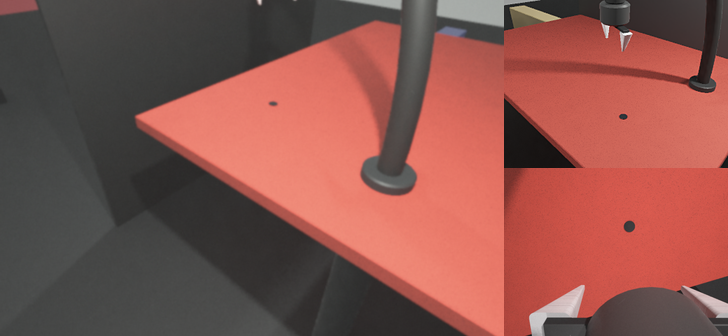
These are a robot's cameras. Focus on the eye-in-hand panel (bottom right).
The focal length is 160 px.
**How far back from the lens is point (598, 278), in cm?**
36.6 centimeters, roughly.

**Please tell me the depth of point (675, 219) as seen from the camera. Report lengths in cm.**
I'd say 32.8 centimeters.

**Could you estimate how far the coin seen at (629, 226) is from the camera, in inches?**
13.0 inches.

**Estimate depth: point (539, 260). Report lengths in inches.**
Close to 14.0 inches.

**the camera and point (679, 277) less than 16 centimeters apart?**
nope

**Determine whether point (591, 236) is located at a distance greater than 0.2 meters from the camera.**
yep

